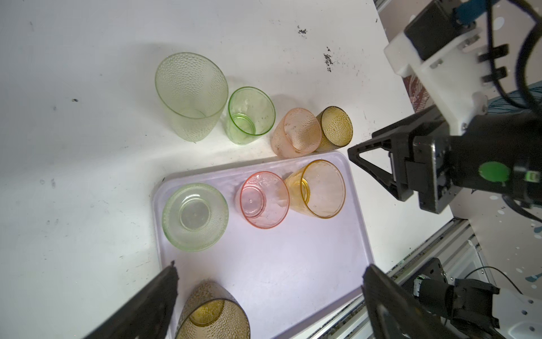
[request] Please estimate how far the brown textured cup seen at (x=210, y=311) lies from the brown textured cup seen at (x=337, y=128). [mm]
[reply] 339 millimetres
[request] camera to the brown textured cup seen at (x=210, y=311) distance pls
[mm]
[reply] 275 millimetres
